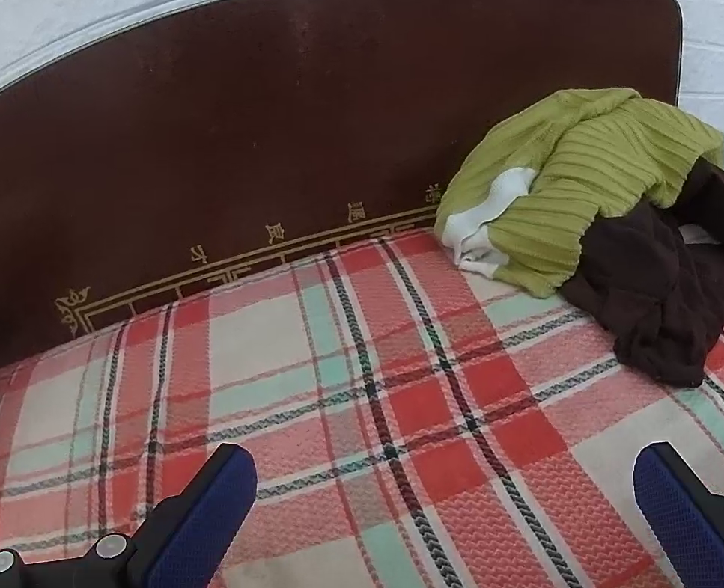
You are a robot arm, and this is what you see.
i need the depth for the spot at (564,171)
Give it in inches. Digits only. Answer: 12
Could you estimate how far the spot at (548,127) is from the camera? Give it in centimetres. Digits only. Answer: 34
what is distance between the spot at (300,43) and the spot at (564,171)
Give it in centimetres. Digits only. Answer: 23
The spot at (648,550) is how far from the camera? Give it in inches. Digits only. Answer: 6
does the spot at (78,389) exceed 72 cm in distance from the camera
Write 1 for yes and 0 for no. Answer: 0
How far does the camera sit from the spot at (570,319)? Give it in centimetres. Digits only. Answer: 29
